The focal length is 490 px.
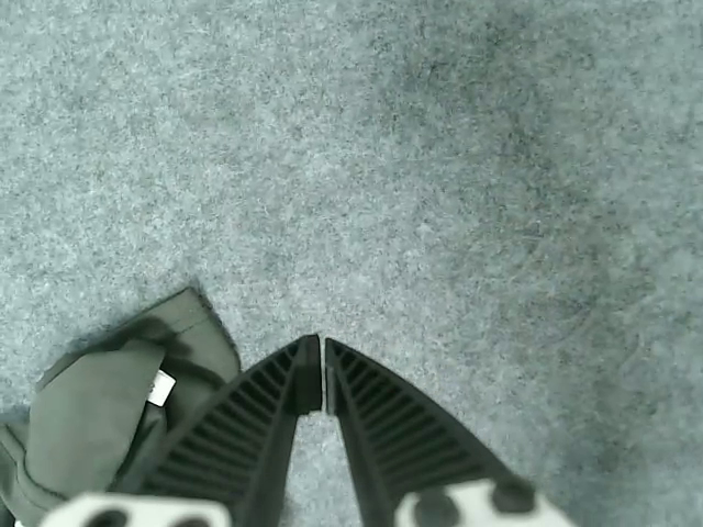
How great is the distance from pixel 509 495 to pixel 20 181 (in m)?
0.278

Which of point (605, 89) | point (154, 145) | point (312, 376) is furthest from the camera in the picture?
point (154, 145)

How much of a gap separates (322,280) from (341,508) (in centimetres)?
12.4

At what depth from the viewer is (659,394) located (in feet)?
0.797

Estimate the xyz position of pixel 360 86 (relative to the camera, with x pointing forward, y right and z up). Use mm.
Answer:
(235, 5, 85)

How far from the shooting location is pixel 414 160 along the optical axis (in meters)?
0.238

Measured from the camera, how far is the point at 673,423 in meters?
0.244

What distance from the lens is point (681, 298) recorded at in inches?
9.28

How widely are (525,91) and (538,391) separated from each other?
145 millimetres

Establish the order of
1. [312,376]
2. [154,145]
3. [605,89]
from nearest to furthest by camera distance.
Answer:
[312,376] → [605,89] → [154,145]

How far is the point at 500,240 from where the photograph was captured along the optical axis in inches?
9.41

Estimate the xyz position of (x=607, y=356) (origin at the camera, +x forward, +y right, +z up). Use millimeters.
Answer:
(243, 126, -45)

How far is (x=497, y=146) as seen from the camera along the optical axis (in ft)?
0.766

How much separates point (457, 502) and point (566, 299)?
19.3cm

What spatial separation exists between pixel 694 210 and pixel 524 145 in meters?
0.084

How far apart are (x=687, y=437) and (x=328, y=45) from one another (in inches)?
10.17

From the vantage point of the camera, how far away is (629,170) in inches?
9.05

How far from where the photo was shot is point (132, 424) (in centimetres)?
23.0

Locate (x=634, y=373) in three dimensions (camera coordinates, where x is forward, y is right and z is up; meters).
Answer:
(0.243, 0.139, -0.053)

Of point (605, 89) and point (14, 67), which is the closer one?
point (605, 89)

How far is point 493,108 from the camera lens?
0.759ft

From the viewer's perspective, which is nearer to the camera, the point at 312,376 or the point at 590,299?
the point at 312,376
